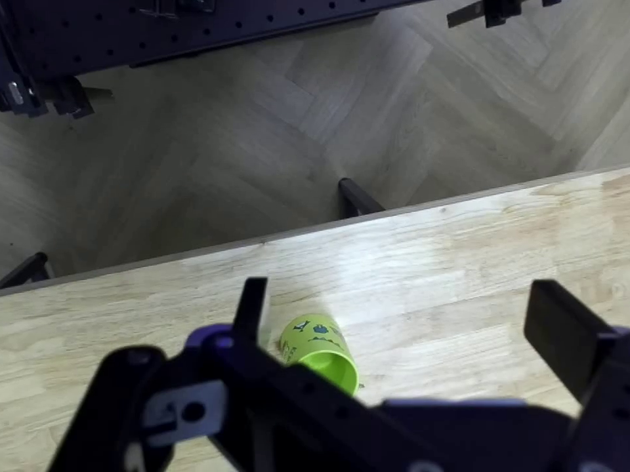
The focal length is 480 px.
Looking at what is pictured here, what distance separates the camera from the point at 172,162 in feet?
4.001

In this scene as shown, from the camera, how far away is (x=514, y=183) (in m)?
1.368

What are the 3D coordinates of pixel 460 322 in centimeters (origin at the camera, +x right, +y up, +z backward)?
(20.0, -12.0, -66.5)

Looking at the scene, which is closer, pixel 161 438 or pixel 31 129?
pixel 161 438

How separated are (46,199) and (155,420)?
4.166ft

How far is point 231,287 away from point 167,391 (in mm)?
499

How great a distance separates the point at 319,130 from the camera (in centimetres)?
125.1

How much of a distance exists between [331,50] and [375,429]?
4.029ft

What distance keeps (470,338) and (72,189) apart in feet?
3.321

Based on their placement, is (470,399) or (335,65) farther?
(335,65)

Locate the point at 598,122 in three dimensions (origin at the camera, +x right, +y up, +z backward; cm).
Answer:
(78.8, 31.6, -135.3)

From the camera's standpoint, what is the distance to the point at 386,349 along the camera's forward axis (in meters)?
0.661

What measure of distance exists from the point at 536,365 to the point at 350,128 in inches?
30.08

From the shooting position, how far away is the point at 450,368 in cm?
68.6

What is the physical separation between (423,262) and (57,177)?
3.204 ft

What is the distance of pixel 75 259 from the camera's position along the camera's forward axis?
124.9cm

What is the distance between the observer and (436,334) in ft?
2.183

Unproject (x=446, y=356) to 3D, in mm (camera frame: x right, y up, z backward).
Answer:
(185, -171, -679)

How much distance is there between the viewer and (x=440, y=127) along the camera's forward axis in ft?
4.241

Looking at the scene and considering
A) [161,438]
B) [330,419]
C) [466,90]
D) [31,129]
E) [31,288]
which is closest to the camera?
[330,419]

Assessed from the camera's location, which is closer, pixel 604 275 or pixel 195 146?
pixel 604 275

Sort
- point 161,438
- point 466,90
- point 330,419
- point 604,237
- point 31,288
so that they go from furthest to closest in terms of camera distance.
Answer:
point 466,90
point 604,237
point 31,288
point 161,438
point 330,419

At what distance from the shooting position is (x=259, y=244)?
1.940 feet
